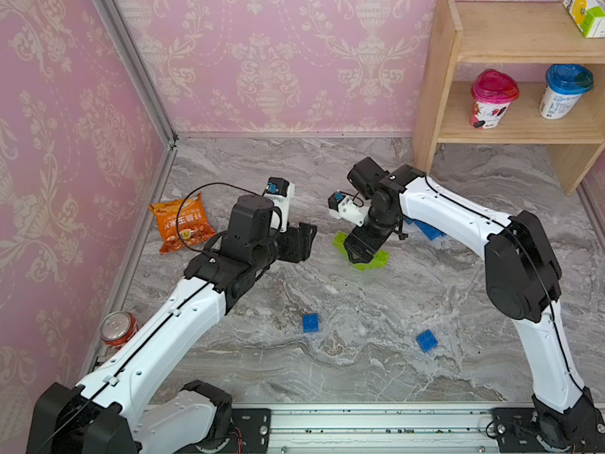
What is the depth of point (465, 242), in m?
0.616
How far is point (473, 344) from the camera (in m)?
0.854
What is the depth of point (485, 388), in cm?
80.2
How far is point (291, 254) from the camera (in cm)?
73.0
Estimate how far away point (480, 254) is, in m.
0.592
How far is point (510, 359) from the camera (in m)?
0.837
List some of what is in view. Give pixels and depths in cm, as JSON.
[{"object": "blue 2x2 lego", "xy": [311, 322], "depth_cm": 86.8}, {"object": "blue 2x2 lego", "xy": [427, 341], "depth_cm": 83.9}]
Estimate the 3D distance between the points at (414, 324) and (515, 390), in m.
0.221
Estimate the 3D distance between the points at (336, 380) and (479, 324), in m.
0.321
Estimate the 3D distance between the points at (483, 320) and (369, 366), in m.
0.262
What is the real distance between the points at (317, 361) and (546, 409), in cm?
41.5
